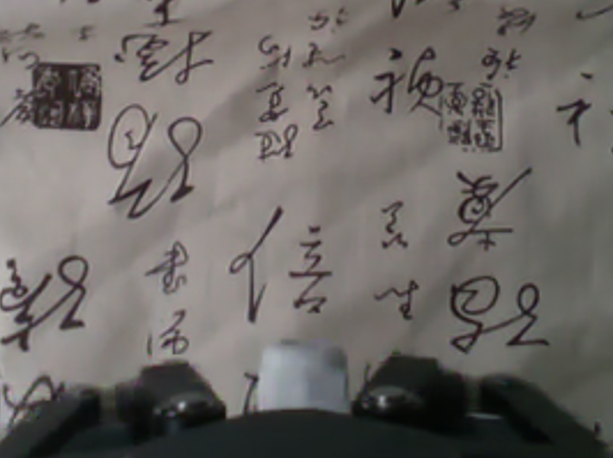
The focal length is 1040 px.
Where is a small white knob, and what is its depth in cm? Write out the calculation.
Pixel: (300, 371)
Endpoints: (259, 375), (347, 378)
Apparent size = √((347 - 259)² + (378 - 375)²) = 88 px
Physical size ≈ 2.4 cm
Depth = focal length · physical size / apparent size = 1040 · 2.4 / 88 = 28.4 cm
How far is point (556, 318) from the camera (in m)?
0.45
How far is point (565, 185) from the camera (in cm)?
45.9
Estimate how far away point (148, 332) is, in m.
0.45
